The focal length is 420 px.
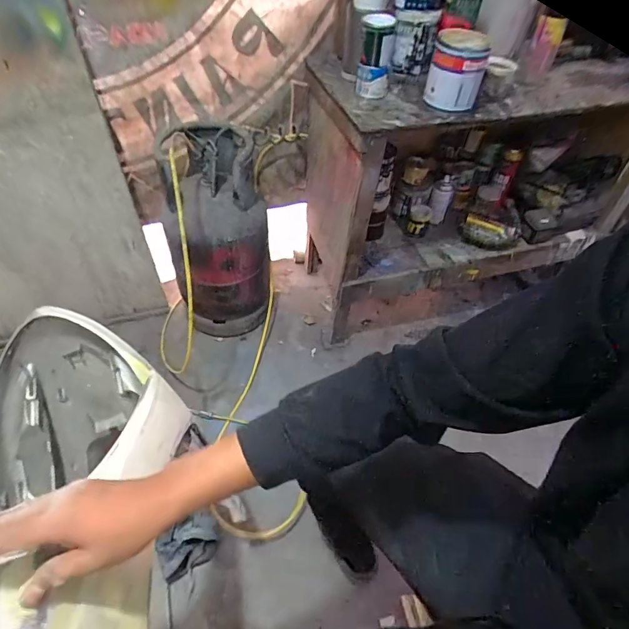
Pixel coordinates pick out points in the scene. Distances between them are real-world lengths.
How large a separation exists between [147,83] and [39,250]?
0.564 metres

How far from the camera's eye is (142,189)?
1.273m

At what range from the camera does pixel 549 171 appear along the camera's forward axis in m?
1.379

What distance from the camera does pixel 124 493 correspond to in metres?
0.360

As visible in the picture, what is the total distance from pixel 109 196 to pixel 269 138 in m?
0.469

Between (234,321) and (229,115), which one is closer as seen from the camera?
(229,115)

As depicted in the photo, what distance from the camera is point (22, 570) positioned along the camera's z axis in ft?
1.120

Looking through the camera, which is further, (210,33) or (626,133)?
(626,133)

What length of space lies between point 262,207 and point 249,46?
1.306 feet

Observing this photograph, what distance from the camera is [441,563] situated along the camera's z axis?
0.519m

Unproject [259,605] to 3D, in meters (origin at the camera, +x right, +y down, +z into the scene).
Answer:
(-0.121, 0.638, 0.926)

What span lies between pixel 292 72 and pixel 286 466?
114.8 centimetres

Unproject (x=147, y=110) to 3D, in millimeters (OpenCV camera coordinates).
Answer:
(-448, -548, 1137)

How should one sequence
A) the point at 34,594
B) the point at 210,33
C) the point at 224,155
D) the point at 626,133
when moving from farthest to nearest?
the point at 626,133, the point at 224,155, the point at 210,33, the point at 34,594

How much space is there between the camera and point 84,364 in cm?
82.9

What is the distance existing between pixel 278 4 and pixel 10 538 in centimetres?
121.9

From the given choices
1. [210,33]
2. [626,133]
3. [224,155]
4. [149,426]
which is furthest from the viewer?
[626,133]

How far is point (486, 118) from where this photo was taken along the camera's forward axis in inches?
38.82

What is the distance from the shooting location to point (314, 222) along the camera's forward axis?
1.386m

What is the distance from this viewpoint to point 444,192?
1353 millimetres

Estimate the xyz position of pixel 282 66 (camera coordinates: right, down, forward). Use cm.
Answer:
(-8.6, -67.6, 115.1)

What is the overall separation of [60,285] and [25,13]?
708mm

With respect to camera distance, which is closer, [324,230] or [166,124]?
[166,124]
